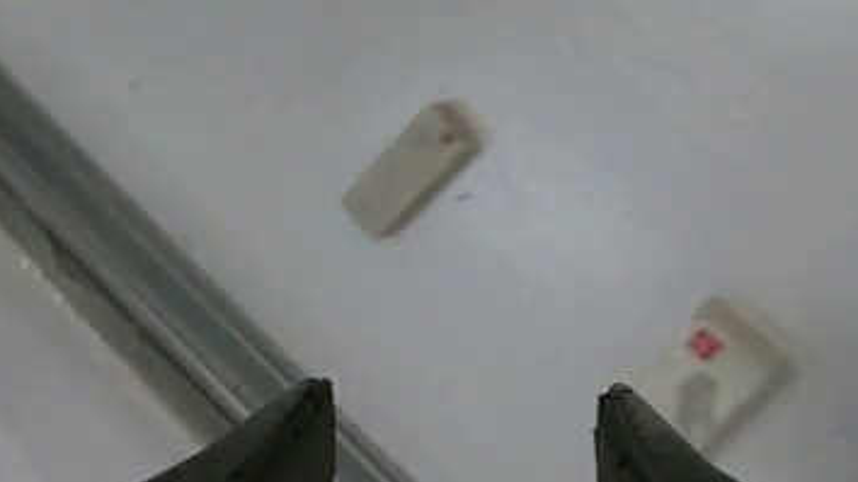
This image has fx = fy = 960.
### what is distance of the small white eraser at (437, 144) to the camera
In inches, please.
about 12.7 in

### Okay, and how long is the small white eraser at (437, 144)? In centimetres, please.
about 5.6 cm

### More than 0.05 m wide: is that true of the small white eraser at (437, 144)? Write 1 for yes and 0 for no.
0

